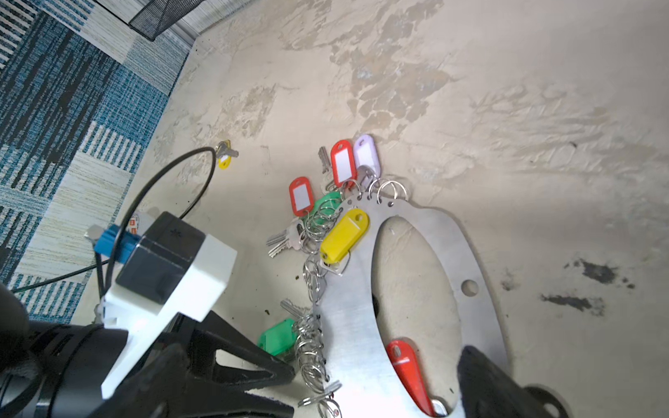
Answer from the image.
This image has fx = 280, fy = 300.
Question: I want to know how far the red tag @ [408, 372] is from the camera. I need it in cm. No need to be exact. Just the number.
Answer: 17

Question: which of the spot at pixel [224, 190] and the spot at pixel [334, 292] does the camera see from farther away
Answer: spot at pixel [224, 190]

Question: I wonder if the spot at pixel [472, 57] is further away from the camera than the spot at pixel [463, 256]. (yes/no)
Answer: yes

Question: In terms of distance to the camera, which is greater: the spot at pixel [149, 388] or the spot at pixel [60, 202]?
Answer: spot at pixel [60, 202]

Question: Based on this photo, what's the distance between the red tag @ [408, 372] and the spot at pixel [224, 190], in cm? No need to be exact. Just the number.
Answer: 30

